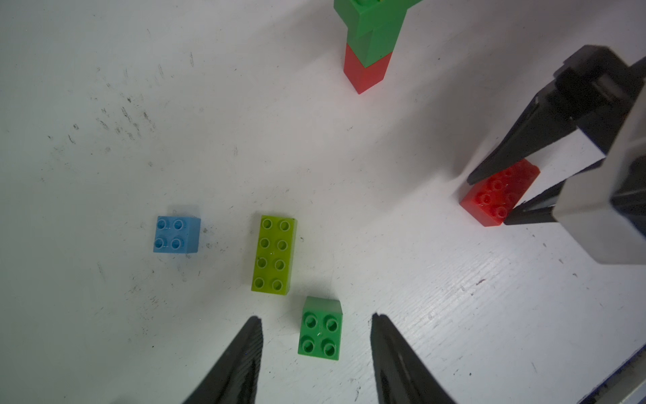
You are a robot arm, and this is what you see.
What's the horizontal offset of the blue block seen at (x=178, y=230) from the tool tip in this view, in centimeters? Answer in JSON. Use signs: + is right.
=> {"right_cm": -12.8}
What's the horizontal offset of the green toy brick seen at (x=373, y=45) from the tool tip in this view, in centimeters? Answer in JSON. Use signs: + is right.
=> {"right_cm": 4.5}
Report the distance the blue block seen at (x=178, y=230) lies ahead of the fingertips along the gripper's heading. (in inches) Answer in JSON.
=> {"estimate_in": 4.3}
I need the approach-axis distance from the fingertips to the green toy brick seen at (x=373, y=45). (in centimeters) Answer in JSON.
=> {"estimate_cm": 16.1}
